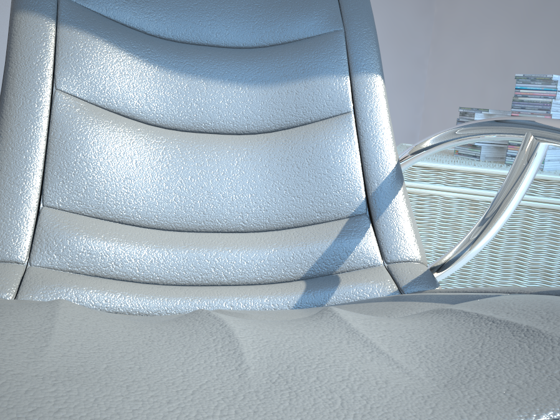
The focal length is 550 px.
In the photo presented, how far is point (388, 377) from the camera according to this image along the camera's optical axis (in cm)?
34

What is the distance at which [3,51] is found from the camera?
3258 mm

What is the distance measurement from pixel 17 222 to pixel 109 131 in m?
0.21

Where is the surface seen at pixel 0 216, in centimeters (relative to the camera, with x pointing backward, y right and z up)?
(-78, -39, -1)

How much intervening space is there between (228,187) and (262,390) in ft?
2.11

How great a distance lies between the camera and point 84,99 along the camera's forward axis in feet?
2.99

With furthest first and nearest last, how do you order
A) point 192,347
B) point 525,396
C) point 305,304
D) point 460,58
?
point 460,58, point 305,304, point 192,347, point 525,396

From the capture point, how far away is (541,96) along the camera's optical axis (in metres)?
1.69

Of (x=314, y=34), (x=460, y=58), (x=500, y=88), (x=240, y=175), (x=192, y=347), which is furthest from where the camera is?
(x=460, y=58)

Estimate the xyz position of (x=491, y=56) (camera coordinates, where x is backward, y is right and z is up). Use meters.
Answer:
(-3.17, 1.23, 0.89)

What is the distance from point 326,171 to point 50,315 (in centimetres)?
64

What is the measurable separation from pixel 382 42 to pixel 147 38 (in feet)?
9.96

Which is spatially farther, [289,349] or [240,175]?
[240,175]

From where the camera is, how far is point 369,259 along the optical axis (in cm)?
89

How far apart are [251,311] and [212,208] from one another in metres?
0.27

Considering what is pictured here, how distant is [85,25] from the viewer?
3.16 feet

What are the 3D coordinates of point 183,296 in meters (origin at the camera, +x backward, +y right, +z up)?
(-0.79, -0.14, -0.12)

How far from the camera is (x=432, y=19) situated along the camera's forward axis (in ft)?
12.5

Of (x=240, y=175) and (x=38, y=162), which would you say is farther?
(x=240, y=175)

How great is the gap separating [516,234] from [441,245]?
0.71 feet

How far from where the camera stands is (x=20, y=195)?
80cm

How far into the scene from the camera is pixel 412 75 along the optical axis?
3882 millimetres

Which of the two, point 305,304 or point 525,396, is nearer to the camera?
point 525,396
